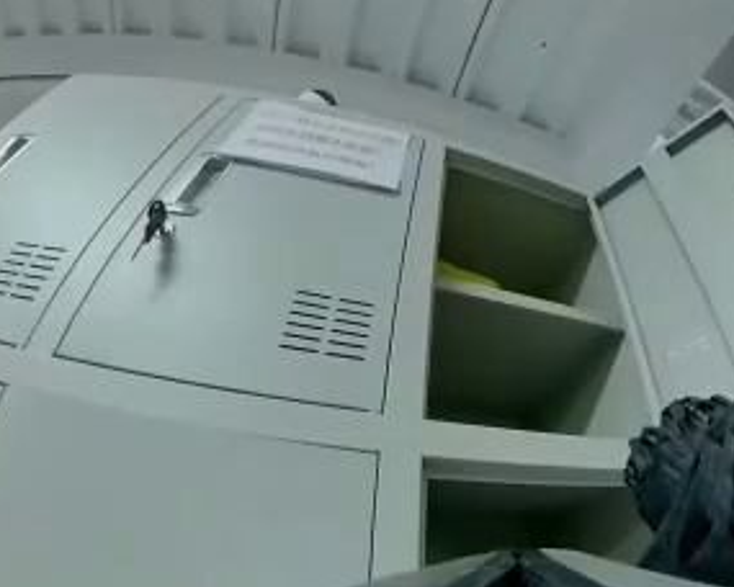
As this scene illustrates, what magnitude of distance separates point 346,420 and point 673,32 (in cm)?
151.0

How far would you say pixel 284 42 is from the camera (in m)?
1.524

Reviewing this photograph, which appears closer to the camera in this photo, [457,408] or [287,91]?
[457,408]

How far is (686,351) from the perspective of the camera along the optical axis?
0.313m

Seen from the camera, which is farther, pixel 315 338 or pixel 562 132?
pixel 562 132

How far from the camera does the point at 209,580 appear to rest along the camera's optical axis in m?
0.201

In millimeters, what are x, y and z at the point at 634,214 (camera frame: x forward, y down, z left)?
(471, -129, -370)

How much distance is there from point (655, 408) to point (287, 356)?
354mm

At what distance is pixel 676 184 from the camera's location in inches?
16.30

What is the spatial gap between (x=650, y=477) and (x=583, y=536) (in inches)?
16.08

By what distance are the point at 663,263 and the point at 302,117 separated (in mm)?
516

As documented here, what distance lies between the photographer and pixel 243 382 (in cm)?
29.3

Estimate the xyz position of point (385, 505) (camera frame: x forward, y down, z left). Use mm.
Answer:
(239, 140, -5)

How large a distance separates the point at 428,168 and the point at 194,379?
0.376m

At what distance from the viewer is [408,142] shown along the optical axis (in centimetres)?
54.7

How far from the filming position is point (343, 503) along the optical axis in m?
0.239

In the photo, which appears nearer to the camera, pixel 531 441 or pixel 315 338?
pixel 531 441

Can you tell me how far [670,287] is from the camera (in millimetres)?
366

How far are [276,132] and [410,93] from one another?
3.914ft

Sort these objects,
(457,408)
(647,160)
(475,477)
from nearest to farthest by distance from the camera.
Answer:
(475,477) → (647,160) → (457,408)

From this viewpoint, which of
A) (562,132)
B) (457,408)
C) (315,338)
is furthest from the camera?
(562,132)

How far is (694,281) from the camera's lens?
0.337 meters

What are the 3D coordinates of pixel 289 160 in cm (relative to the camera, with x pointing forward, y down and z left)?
(47.3, -15.3, 9.3)
